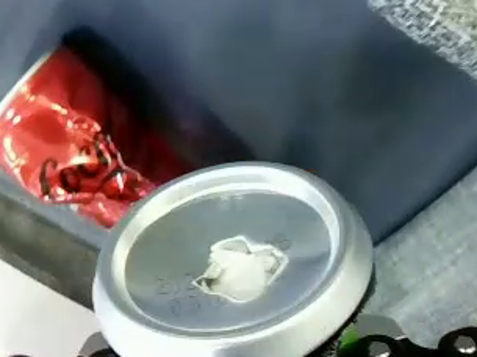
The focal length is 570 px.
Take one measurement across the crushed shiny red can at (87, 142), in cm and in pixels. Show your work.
Actual span ≈ 4.8 cm
Edges: (36, 196), (124, 105)
Span in pixels = √((124 − 36)² + (196 − 105)²) = 127 px
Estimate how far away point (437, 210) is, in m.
0.23
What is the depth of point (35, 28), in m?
0.21
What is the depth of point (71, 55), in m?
0.20
